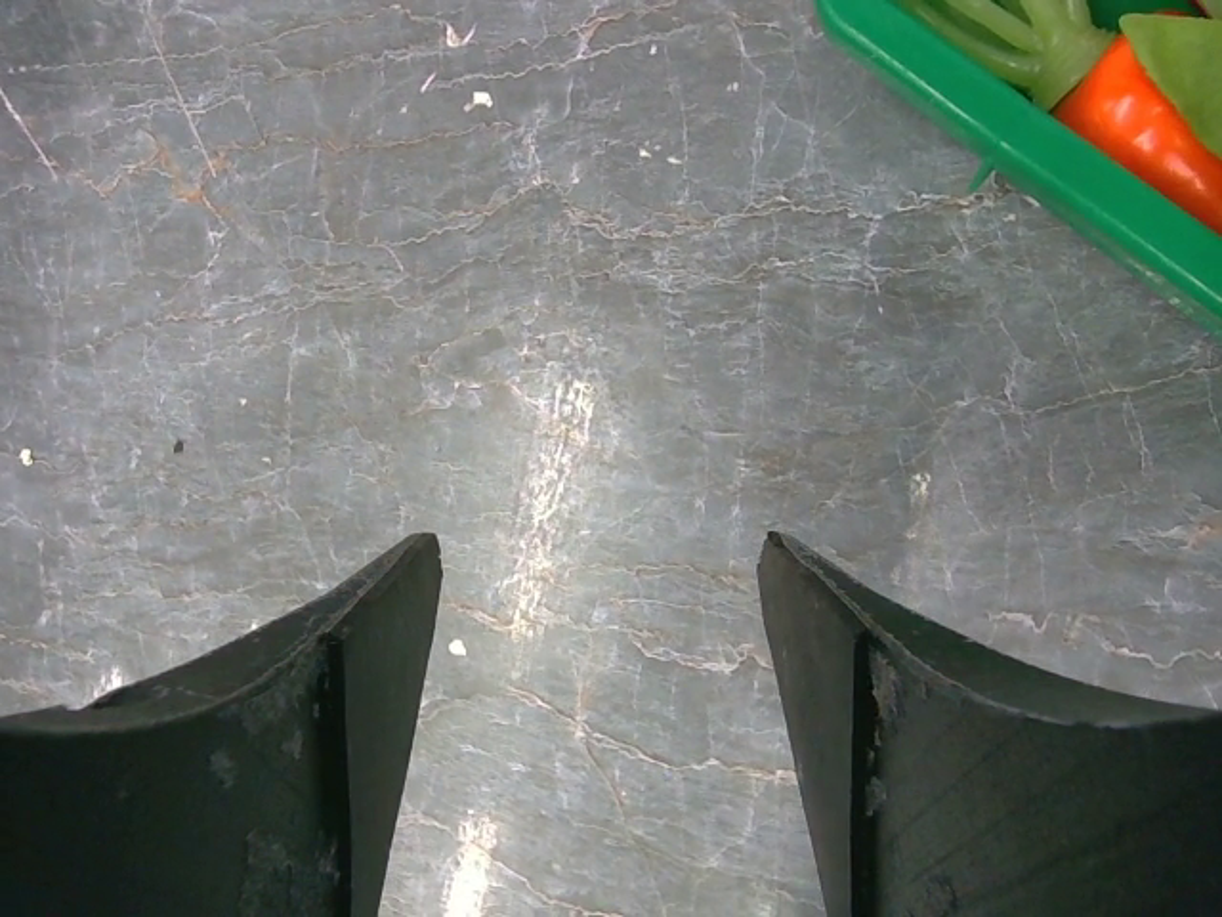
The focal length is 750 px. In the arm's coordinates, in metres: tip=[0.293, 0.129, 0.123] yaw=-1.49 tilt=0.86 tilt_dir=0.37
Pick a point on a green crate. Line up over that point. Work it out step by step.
Green crate: at (1104, 201)
Where the gripper would land: (700, 492)
Gap right in the image ≈ 0.100 m
Gap up in the image ≈ 0.072 m
Image right, in the arm's axes = (cos(yaw), sin(yaw)) = (cos(-1.49), sin(-1.49)) = (0.081, -0.997)
Image up, in the arm's axes = (-sin(yaw), cos(yaw)) = (0.997, 0.081)
Move = gap right · image right + gap up · image up = 0.100 · (0.081, -0.997) + 0.072 · (0.997, 0.081) = (0.080, -0.094) m
Target = tip + move = (0.293, 0.129) + (0.080, -0.094) = (0.373, 0.035) m
Length of the move = √(0.080² + (-0.094)²) = 0.123 m
Lined up before the move (within 0.02 m)? 0.123 ≥ 0.02, so no
